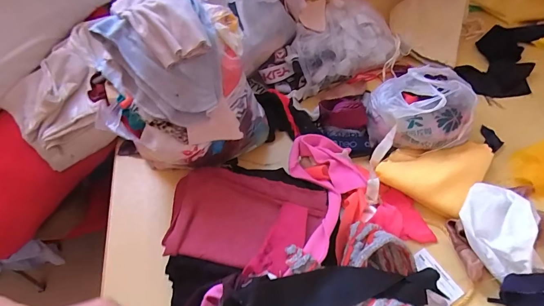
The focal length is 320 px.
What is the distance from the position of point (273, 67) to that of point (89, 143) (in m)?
0.482

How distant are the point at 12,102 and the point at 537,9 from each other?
55.23 inches

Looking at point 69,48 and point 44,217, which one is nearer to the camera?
point 69,48

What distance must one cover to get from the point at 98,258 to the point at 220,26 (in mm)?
921

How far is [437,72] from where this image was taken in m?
0.674

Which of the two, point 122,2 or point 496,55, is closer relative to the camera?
point 122,2

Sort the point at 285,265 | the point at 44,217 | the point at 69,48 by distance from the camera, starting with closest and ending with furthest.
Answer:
the point at 285,265 < the point at 69,48 < the point at 44,217

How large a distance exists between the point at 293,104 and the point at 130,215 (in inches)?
17.34

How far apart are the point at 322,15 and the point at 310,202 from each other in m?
0.680

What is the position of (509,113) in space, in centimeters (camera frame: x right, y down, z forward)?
(57.0, -9.4, 77.5)

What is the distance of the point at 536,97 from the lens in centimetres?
78.9

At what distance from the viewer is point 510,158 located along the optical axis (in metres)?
0.691

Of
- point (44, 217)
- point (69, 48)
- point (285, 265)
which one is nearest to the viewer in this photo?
point (285, 265)

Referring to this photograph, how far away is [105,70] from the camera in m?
0.572

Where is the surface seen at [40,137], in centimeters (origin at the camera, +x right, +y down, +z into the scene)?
(-50.6, -3.4, 70.8)

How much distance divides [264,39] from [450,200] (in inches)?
21.80

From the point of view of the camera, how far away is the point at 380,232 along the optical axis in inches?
20.61

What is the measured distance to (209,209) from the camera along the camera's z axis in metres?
0.564

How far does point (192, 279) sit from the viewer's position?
52.3 cm

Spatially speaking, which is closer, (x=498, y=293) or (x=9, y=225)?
(x=498, y=293)

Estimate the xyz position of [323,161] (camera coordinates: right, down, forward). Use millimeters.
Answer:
(104, 18, 648)

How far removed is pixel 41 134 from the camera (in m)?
0.704

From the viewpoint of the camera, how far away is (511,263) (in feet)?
1.738
